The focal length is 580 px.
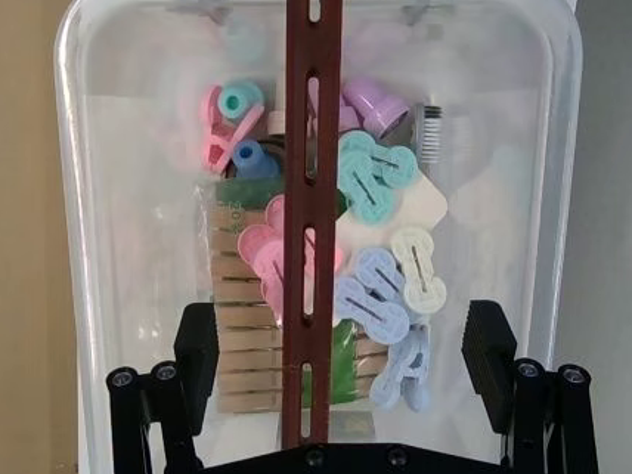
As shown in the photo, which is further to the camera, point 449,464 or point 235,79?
point 235,79

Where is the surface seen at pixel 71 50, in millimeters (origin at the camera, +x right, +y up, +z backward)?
(-96, 73, -227)

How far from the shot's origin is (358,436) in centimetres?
38.4

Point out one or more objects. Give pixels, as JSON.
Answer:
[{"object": "brown handle bar", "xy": [307, 201]}]

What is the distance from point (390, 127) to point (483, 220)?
9.3cm

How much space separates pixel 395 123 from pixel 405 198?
0.048 m

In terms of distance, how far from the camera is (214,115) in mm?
367

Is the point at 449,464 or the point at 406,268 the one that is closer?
the point at 449,464

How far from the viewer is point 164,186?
37.9 centimetres

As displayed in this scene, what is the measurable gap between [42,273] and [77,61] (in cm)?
25.7

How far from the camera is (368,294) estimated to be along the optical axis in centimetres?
36.7

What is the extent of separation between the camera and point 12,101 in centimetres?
41.0

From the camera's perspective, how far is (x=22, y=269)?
1.433 feet

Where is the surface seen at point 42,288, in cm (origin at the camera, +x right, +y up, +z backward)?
(-21.1, -4.0, -43.9)

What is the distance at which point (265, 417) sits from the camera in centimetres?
39.7

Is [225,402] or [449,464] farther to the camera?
[225,402]

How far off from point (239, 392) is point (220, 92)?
7.75 inches

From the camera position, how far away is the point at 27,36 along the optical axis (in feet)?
1.306
